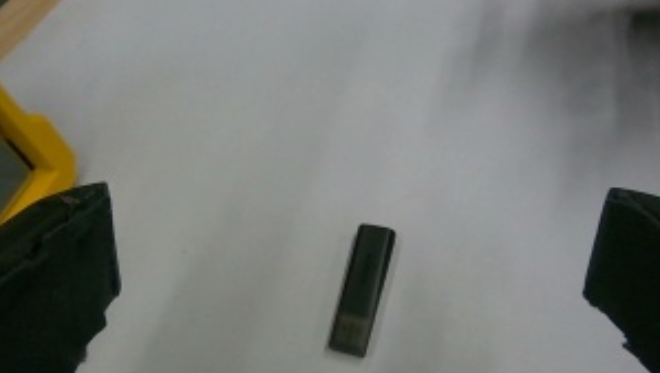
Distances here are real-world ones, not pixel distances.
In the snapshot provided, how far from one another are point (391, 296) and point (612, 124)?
0.511ft

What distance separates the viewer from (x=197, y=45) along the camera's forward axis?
346 mm

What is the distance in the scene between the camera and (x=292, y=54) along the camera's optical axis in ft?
1.074

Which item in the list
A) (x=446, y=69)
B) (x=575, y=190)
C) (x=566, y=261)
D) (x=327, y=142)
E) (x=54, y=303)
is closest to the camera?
(x=54, y=303)

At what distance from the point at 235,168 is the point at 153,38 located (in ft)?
0.508

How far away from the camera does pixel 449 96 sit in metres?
0.289

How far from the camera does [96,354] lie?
0.215 m

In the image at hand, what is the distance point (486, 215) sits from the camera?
23.9 centimetres

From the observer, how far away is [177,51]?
0.344m

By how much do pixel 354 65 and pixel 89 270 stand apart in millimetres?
262

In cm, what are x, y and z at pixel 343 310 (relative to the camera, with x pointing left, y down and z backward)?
(-0.6, 5.4, -20.9)

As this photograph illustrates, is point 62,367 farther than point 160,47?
No

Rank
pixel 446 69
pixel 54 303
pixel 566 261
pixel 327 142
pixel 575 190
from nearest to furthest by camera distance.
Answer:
pixel 54 303
pixel 566 261
pixel 575 190
pixel 327 142
pixel 446 69

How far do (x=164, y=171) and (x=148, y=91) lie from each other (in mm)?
76

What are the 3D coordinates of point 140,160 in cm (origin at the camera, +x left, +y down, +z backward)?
(11.5, -1.6, -28.4)

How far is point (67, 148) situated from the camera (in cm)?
25.6

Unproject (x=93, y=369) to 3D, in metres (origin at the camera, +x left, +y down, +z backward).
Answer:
(0.107, 0.083, -0.211)

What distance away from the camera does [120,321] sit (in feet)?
0.734

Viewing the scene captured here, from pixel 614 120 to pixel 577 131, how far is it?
22 millimetres

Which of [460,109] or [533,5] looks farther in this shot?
[533,5]

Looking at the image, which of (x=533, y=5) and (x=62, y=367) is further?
(x=533, y=5)

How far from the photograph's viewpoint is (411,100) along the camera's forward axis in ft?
0.952

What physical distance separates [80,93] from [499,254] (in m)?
0.290
